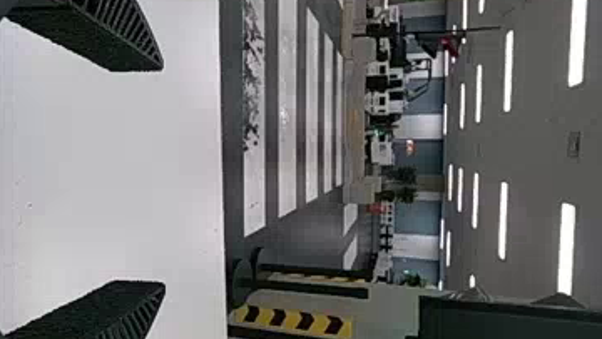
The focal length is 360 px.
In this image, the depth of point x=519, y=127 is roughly 5.3 m.
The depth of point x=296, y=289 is 2.4 m.
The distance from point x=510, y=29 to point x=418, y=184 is 8.4 m.
